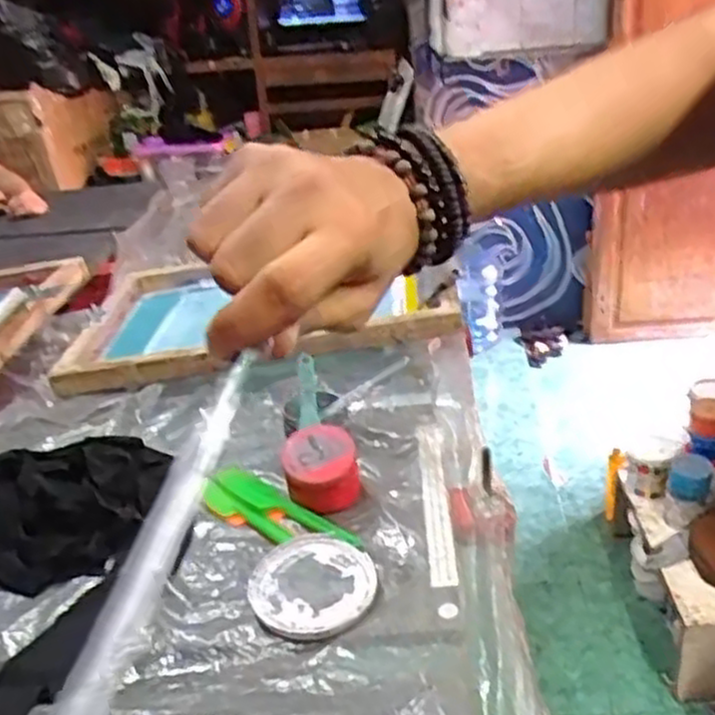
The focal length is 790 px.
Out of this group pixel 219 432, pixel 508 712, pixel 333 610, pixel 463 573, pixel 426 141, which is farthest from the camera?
pixel 463 573

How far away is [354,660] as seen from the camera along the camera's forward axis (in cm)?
74.1

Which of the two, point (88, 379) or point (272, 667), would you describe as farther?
point (88, 379)

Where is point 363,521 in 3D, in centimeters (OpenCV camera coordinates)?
(0.8, 19.9, 94.7)

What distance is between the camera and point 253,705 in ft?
2.33

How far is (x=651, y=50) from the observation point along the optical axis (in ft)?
1.38

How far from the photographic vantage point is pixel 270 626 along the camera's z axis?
80.5 cm

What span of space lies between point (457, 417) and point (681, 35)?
73.9cm

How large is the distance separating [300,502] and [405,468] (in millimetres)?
146

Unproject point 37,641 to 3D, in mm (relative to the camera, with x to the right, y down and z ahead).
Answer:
(-328, 293, 820)

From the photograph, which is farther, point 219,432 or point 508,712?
point 508,712

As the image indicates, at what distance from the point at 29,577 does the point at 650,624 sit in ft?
4.94

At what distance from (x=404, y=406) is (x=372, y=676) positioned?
520mm

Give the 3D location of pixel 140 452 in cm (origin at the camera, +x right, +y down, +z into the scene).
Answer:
(-28.6, 12.6, 105.6)

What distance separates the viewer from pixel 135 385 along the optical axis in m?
1.31

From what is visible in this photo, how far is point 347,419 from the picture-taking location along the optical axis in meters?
1.14

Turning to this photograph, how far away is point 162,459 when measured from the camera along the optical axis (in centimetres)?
110.6

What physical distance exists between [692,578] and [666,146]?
1.50 m

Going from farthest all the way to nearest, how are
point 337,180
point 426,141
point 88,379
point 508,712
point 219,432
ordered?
point 88,379 → point 508,712 → point 426,141 → point 337,180 → point 219,432

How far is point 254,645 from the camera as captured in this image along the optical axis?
78.5 cm

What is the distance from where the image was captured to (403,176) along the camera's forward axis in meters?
0.38

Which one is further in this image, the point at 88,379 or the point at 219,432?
the point at 88,379

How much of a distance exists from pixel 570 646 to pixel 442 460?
1.03m
